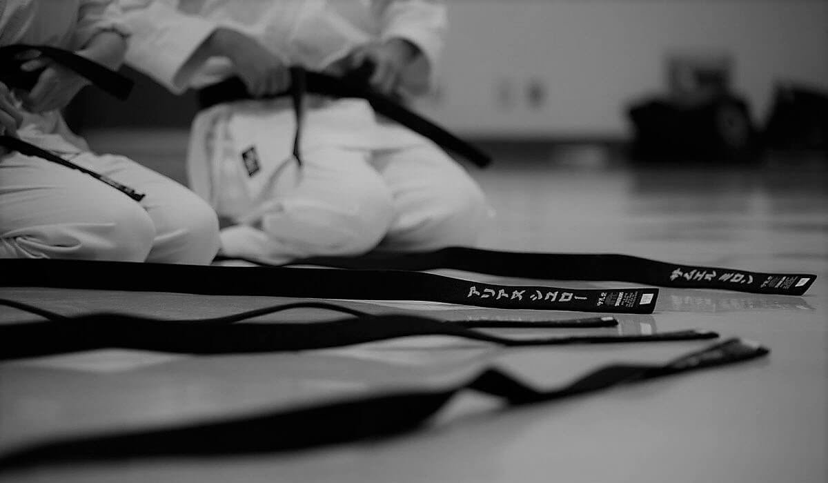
- What's the grasp width for the black belt at (575, 268) (feet)?
- Approximately 0.1 feet
- Find the distance between the black belt at (575, 268) and the camera. In feet, please.
- Approximately 7.6 feet
